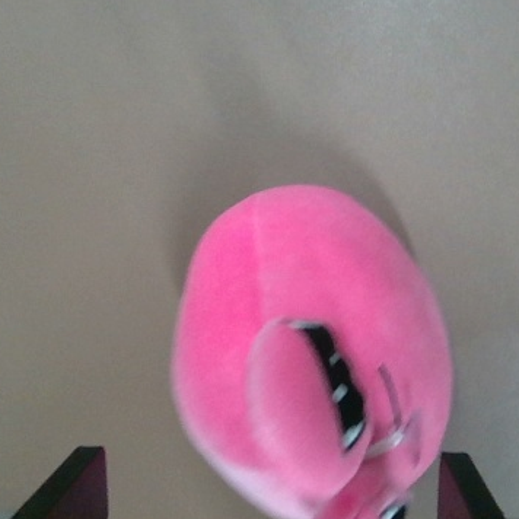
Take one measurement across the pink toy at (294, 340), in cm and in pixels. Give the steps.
Real size ≈ 14.8 cm
Edge pixels: (211, 226), (407, 494)
Apparent size = √((407 − 211)² + (494 − 226)²) = 332 px
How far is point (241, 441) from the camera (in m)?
0.236
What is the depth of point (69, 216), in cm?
37.1
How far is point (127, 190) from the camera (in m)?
0.360
